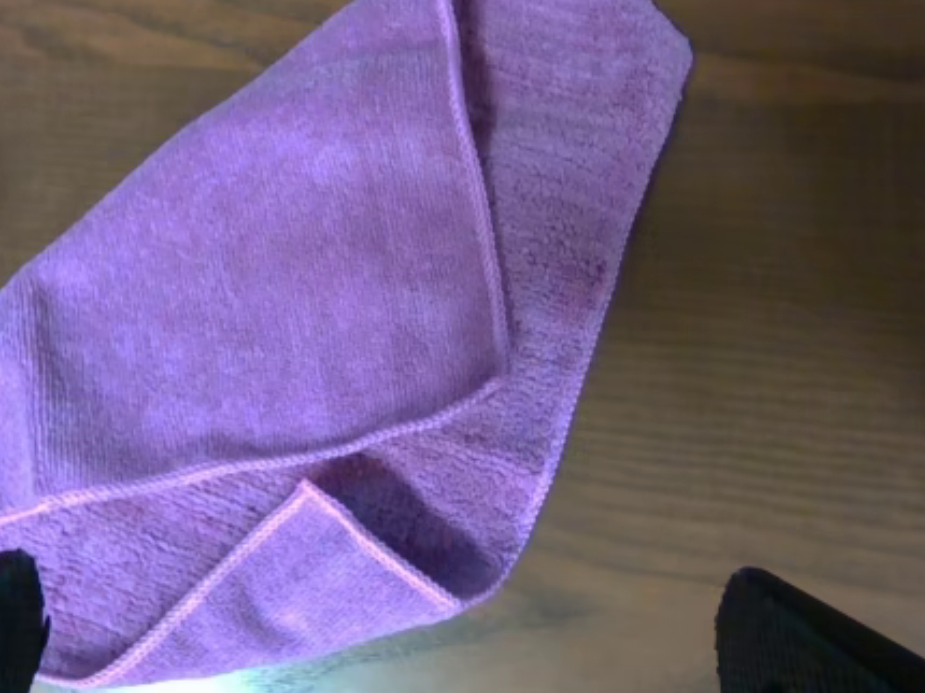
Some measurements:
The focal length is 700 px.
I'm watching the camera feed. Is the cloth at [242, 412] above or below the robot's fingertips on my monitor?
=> above
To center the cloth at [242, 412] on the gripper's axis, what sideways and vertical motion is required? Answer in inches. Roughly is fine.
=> left 2, down 2
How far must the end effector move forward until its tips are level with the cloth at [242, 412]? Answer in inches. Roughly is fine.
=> 6
